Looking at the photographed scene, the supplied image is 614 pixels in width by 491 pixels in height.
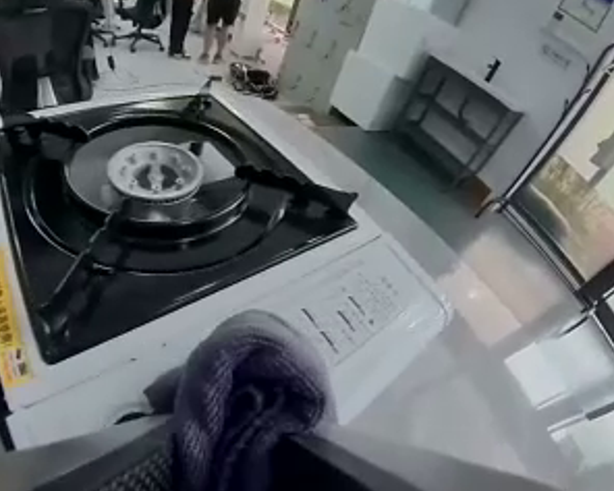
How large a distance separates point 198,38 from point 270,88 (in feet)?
6.115

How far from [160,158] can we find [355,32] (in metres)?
2.716

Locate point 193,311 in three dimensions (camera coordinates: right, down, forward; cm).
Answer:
(-5.3, 3.2, 14.0)

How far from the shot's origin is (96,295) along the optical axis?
4.94 inches

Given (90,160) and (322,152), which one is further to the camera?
(322,152)

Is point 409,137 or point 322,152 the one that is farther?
point 409,137

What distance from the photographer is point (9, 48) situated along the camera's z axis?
0.854 meters

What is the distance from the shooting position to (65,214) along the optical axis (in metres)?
0.148

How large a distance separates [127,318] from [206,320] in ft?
0.122

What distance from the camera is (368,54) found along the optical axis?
7.463 ft

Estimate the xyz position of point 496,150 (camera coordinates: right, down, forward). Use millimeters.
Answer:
(1391, -689, 2184)

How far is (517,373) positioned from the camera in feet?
1.057

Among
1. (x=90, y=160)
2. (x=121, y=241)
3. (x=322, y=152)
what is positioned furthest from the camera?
(x=322, y=152)

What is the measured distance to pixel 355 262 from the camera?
203mm

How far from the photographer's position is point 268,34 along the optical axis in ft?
11.075

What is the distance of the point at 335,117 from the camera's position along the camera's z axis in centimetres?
274.3

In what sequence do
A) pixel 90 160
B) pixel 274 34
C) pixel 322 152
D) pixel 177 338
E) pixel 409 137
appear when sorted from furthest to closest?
pixel 274 34 → pixel 409 137 → pixel 322 152 → pixel 90 160 → pixel 177 338

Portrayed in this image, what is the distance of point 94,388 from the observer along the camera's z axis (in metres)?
0.101

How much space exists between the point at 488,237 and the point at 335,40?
195.7 cm

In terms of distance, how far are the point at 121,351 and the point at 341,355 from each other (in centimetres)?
10.6

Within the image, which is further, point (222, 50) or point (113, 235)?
point (222, 50)

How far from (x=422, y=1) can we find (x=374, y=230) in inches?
97.73

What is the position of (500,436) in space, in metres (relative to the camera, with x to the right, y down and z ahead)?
(0.195, 0.176, 0.262)
